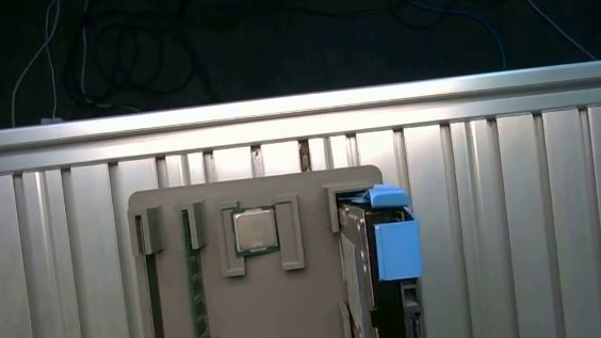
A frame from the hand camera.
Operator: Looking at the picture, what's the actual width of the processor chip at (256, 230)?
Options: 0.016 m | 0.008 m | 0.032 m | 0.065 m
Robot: 0.032 m
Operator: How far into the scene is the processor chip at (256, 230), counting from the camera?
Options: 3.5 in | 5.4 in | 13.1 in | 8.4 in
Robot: 13.1 in
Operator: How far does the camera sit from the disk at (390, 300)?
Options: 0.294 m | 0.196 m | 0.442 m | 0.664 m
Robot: 0.196 m
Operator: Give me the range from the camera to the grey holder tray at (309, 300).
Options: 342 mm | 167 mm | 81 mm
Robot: 342 mm
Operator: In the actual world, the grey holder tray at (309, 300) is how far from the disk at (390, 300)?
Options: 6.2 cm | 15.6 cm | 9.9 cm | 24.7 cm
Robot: 15.6 cm
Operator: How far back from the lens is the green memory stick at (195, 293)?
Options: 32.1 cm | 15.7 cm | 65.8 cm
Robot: 32.1 cm
